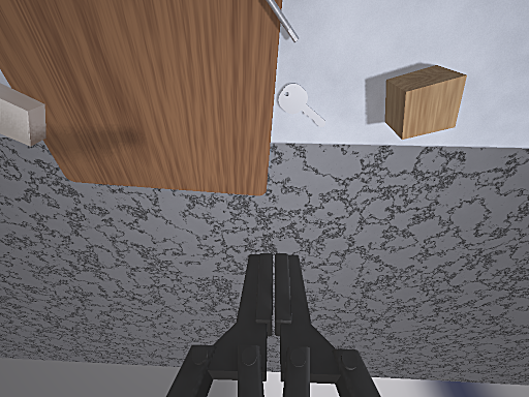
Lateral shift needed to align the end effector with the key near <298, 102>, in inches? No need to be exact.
right 1 inch
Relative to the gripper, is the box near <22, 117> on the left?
yes
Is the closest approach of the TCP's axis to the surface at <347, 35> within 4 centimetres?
no
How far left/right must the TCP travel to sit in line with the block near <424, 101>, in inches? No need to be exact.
right 5 inches
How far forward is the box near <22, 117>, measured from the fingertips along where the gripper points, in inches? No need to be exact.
6 inches
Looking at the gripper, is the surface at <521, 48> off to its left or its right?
right
